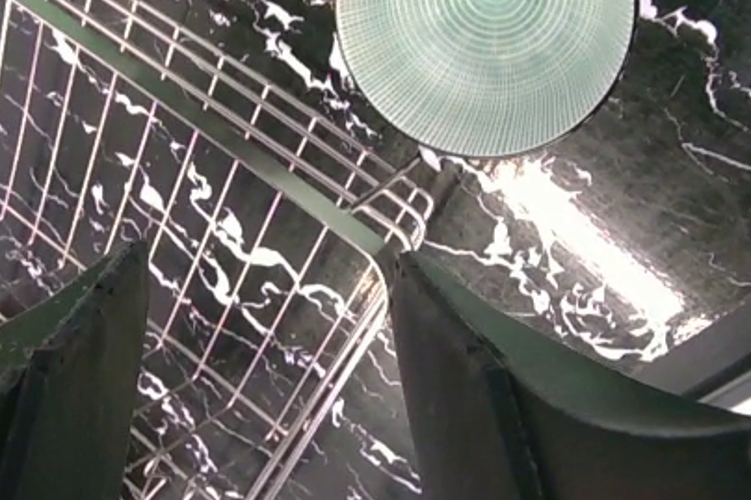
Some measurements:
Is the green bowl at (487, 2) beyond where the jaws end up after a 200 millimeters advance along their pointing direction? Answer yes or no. No.
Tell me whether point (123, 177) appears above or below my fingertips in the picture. Above.
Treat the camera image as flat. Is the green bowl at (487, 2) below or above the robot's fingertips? Above.
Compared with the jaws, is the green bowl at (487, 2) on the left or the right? Right.
